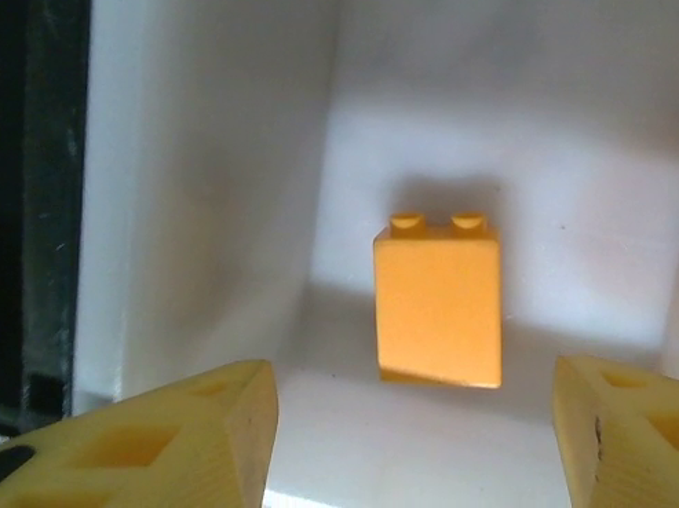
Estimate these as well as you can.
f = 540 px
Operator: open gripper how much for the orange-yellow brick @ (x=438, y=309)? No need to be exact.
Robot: 3 centimeters
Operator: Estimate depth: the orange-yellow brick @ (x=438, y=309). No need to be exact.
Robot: 13 centimeters
